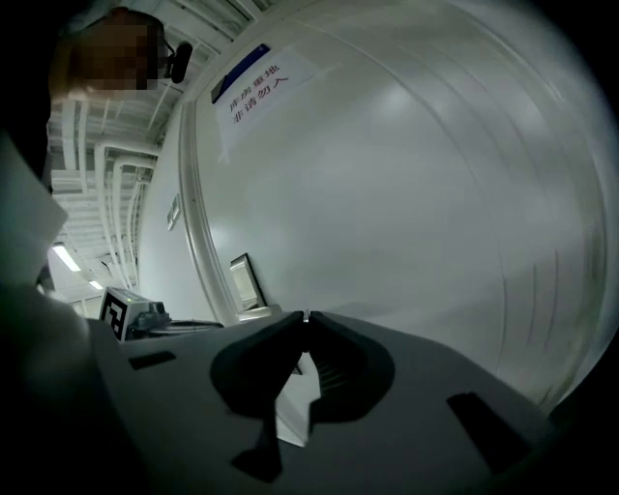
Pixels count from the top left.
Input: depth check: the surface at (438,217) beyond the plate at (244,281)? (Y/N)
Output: N
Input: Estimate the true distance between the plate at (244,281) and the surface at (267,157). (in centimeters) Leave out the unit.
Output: 28.9
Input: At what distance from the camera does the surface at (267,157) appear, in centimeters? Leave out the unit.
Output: 27.7
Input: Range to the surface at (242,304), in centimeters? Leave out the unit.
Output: 35.8
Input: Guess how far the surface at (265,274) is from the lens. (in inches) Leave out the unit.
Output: 12.1
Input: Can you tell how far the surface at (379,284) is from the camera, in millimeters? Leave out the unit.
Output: 209
